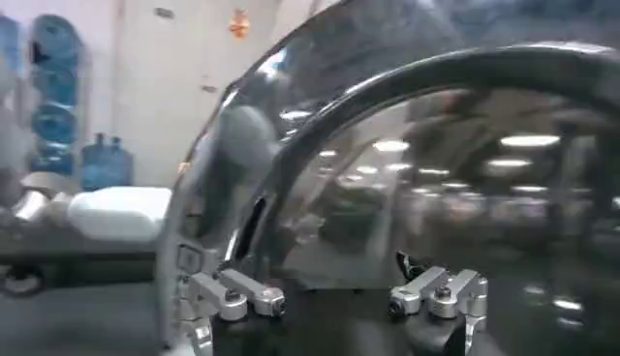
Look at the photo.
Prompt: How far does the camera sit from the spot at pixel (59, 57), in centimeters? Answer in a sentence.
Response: The spot at pixel (59, 57) is at a depth of 191.5 cm.

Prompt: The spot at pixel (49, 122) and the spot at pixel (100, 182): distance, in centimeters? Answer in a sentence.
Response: The vector from the spot at pixel (49, 122) to the spot at pixel (100, 182) has a length of 46.0 cm.

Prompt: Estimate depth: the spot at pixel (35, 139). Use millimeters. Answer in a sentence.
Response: The distance from the camera to the spot at pixel (35, 139) is 1952 mm.

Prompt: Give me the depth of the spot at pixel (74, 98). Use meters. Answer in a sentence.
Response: Along the camera's viewing axis, the spot at pixel (74, 98) is 1.985 m out.

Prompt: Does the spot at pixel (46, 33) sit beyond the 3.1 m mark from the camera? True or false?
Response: False

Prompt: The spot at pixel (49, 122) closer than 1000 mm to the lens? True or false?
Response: False

